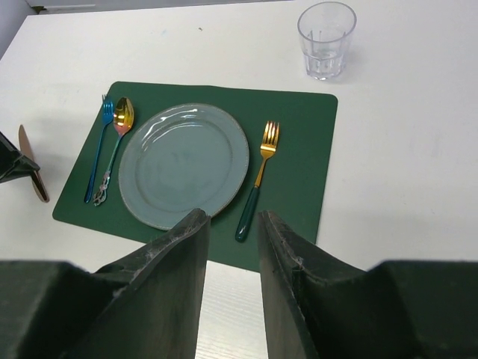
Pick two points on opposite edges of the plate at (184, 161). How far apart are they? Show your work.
True size ≈ 22.1 cm
Edges: (118, 183), (247, 145)
Size in pixels = √((247 - 118)² + (183 - 145)²) = 134 px
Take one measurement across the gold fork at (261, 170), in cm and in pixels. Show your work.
True size ≈ 19.6 cm
Edges: (241, 242), (275, 122)
Size in pixels = √((275 - 241)² + (242 - 122)²) = 125 px
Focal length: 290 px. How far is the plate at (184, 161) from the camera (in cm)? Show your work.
Distance = focal length × true size / size in pixels = 290 × 22.1 / 134 = 47.8 cm
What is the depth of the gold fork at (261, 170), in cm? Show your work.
Distance = focal length × true size / size in pixels = 290 × 19.6 / 125 = 45.5 cm
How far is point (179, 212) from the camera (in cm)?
44.6
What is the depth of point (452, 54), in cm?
46.0
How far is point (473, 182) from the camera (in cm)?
38.2
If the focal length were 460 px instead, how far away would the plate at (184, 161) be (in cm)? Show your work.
Distance = focal length × true size / size in pixels = 460 × 22.1 / 134 = 75.9 cm
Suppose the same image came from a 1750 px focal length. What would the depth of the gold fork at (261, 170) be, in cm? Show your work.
Distance = focal length × true size / size in pixels = 1750 × 19.6 / 125 = 274.4 cm
